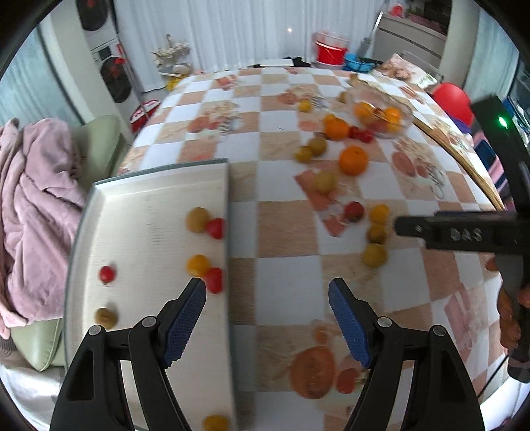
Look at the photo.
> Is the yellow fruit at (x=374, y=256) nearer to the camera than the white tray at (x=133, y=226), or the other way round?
yellow fruit
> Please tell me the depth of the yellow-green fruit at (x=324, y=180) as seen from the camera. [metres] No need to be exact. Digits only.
0.22
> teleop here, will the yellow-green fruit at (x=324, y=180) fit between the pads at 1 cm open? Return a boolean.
False
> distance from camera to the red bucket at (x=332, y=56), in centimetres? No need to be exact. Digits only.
143
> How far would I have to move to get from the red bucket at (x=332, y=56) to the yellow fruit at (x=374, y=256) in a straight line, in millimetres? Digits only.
2208
